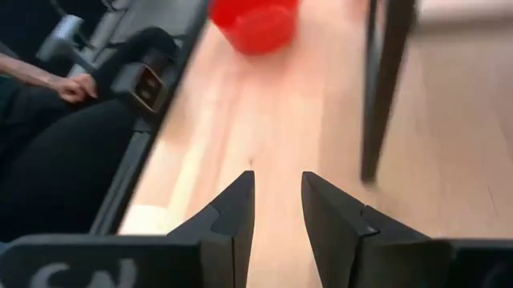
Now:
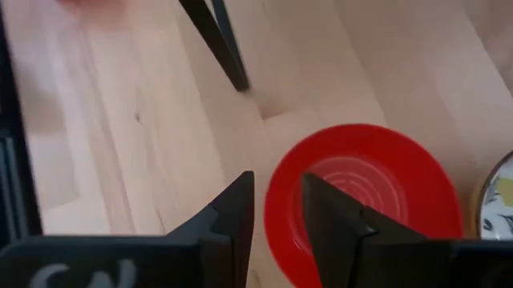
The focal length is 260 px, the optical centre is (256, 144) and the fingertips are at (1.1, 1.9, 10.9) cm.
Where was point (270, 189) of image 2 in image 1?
out of view
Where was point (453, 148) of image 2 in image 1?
out of view
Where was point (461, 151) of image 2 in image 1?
out of view
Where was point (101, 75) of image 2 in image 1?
[238, 116]
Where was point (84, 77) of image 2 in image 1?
[225, 112]
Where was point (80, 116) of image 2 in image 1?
[204, 141]
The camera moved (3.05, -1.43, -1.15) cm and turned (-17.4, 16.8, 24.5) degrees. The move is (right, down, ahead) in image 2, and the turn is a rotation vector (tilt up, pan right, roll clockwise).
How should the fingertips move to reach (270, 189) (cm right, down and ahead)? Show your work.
Match in image 1: out of view, so can't triangulate
Depth by eye ≈ 18.4 cm
Right of the camera = (x − centre x) × depth / focal length = (270 − 256) × 18.4 / 260 = 1.0 cm
Down from the camera = (y − centre y) × depth / focal length = (189 − 144) × 18.4 / 260 = 3.2 cm
From the fingertips = (right, down, depth) − fingertips = (1.0, 3.2, 18.4) − (1.1, 1.9, 10.9) = (-0.1, 1.3, 7.5) cm
Is that point where the fingertips would close? no
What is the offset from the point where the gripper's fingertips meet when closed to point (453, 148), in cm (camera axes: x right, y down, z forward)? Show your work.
Match in image 1: out of view, so can't triangulate
Depth by eye ≈ 21.1 cm
Right of the camera = (x − centre x) × depth / focal length = (453 − 256) × 21.1 / 260 = 16.0 cm
Down from the camera = (y − centre y) × depth / focal length = (148 − 144) × 21.1 / 260 = 0.3 cm
From the fingertips = (right, down, depth) − fingertips = (16.0, 0.3, 21.1) − (1.1, 1.9, 10.9) = (14.9, -1.6, 10.2) cm
Is that point where the fingertips would close? no
